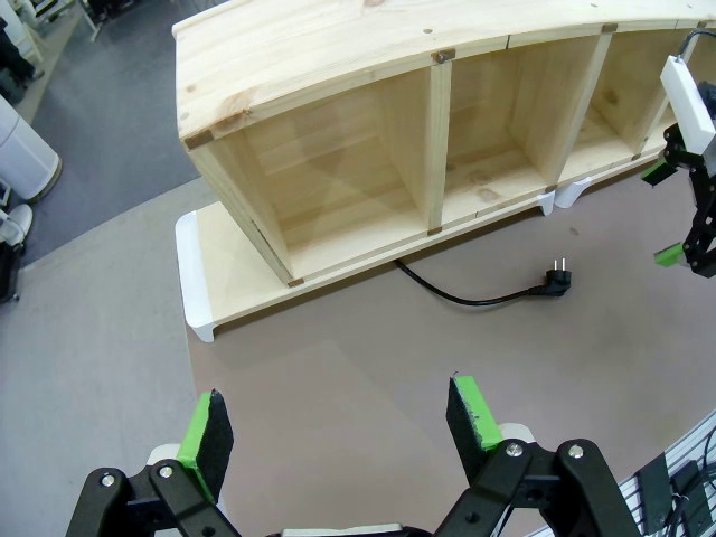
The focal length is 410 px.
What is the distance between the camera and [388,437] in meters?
0.479

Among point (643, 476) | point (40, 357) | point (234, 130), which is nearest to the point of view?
point (234, 130)

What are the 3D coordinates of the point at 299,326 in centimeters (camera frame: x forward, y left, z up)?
(55.6, 8.1, -7.2)

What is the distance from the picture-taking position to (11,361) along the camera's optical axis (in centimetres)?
107.4

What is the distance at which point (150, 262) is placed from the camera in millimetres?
1144

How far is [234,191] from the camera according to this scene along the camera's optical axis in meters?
0.358

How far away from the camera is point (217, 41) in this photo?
0.332 metres

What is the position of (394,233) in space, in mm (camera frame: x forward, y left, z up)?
(520, -47, 53)

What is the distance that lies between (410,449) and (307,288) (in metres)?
0.245

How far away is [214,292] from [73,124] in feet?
6.084

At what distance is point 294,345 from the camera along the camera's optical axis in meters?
0.547

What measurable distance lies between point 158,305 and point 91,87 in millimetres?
1633

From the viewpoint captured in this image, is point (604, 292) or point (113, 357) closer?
point (604, 292)

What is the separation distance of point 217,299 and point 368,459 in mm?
293

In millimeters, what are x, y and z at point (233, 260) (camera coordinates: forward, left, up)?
(559, 177, 20)

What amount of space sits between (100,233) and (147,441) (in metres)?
0.755

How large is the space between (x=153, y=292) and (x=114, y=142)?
85.6 centimetres

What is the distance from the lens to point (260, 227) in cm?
41.5

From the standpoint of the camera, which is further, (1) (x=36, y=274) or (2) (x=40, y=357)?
(1) (x=36, y=274)

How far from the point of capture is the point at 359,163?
57.3cm

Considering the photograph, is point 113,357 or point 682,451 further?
point 113,357

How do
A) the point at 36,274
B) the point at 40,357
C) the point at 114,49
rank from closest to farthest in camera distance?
the point at 40,357
the point at 36,274
the point at 114,49

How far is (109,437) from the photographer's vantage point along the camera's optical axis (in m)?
0.922
